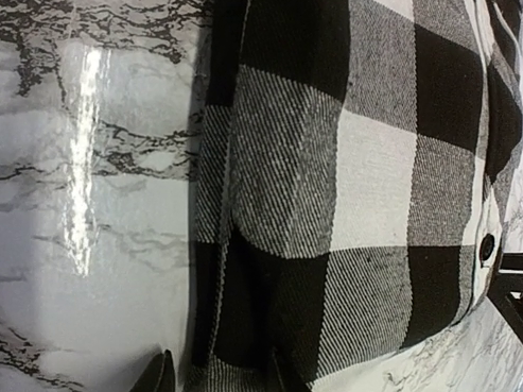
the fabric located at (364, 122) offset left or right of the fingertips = Right: 4 centimeters.
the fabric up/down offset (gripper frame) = Up: 6 centimeters.
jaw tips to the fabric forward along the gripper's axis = 4 centimeters.
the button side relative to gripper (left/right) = Right.
